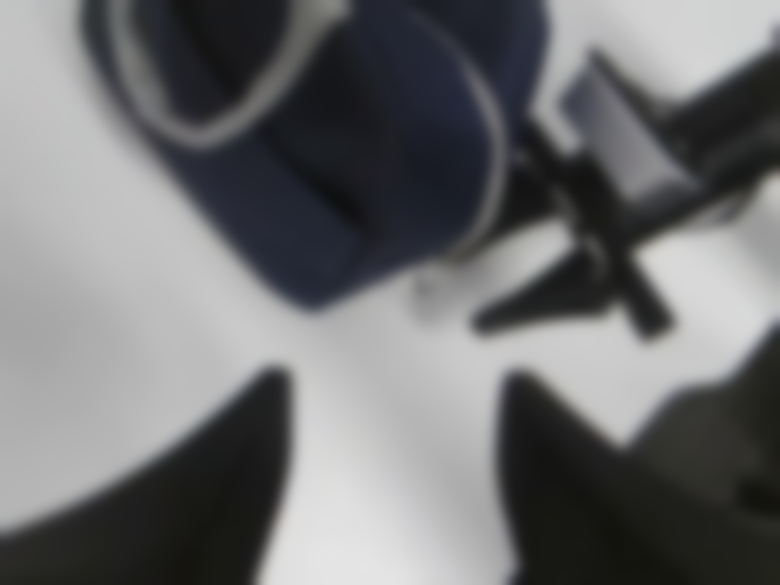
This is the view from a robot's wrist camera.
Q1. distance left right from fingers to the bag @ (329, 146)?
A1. 30 mm left

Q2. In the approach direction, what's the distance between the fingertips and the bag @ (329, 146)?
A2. 158 mm

